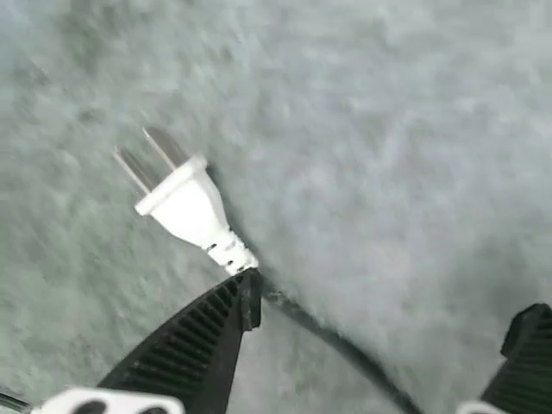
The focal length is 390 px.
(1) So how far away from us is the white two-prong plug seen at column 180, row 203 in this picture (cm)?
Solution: 11.8 cm
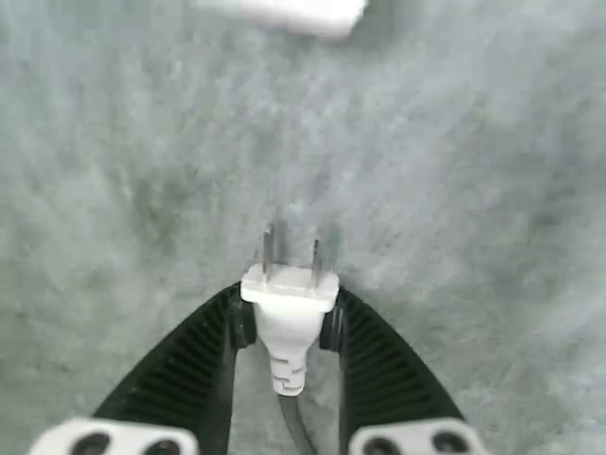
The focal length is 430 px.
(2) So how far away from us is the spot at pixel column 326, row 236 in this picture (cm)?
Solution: 11.2 cm
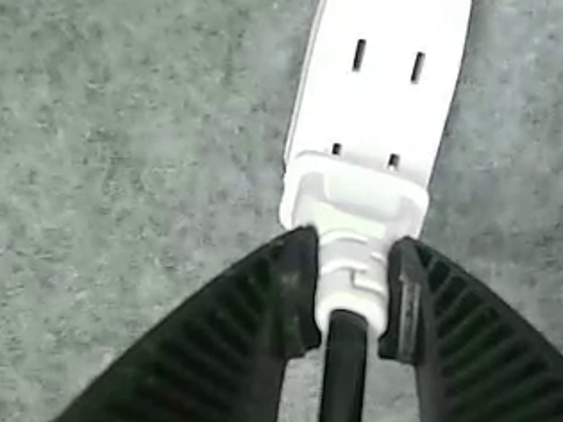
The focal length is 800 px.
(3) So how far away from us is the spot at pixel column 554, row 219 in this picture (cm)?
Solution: 19.2 cm
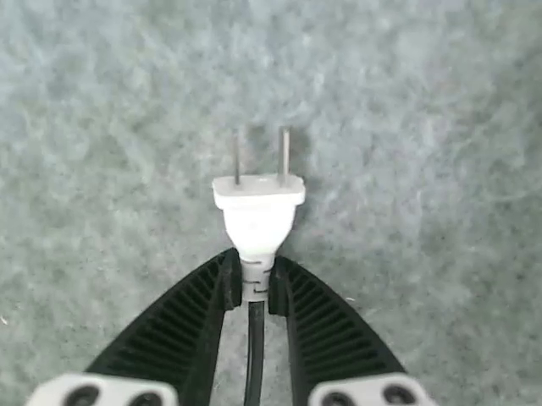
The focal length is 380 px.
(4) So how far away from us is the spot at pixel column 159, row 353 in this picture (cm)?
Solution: 8.5 cm
